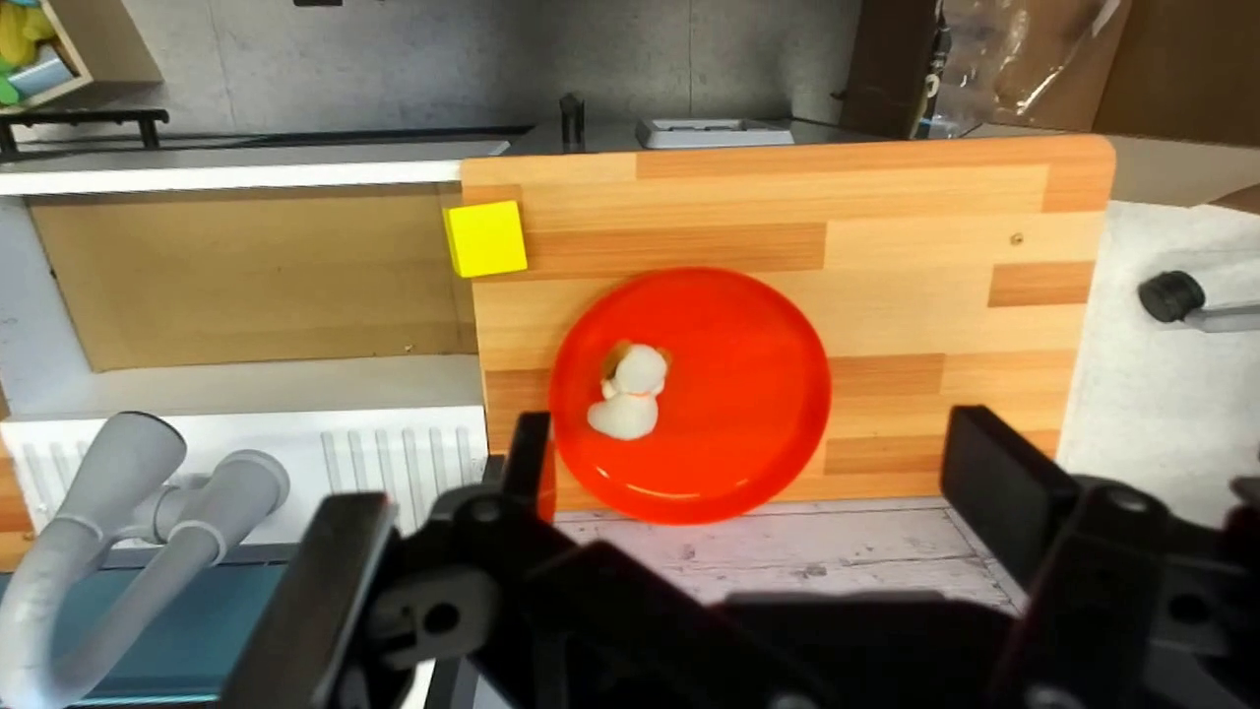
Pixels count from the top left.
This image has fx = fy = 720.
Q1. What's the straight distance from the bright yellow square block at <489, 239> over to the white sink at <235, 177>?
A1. Approx. 17.1 cm

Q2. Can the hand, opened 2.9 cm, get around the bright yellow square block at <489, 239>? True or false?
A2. False

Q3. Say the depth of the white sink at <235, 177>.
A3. Approx. 45.1 cm

